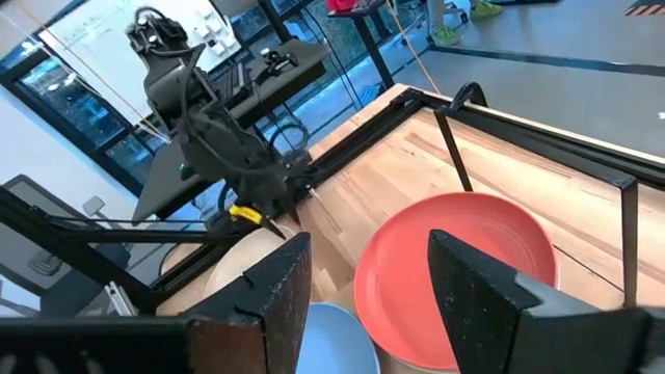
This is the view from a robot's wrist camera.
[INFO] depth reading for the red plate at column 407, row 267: 0.38 metres
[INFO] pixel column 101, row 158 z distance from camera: 3.15 metres
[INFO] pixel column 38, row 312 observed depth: 1.89 metres
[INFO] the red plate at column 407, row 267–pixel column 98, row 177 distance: 3.54 metres
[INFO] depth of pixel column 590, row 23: 2.30 metres
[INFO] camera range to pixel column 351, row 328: 0.37 metres
